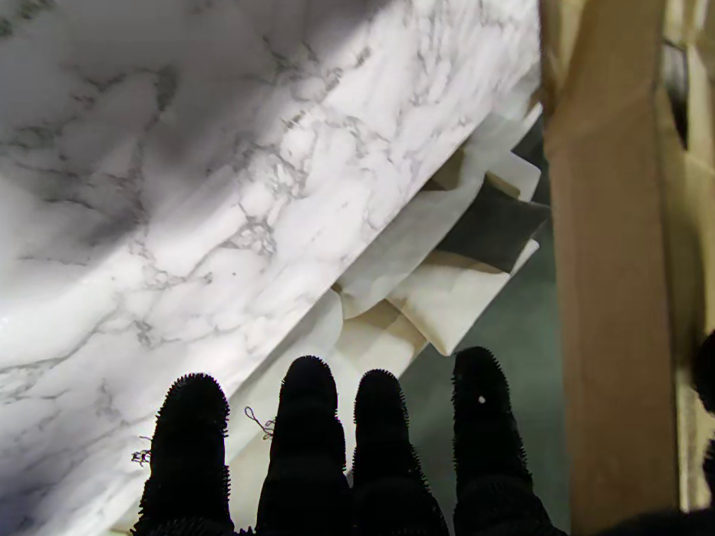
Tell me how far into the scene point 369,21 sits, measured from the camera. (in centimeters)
21.1 centimeters
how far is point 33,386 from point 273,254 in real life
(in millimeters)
149 millimeters
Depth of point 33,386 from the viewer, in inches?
7.3 inches
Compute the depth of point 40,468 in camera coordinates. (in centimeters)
22.8 centimeters
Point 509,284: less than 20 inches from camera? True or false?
False
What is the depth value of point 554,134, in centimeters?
14.5 centimeters
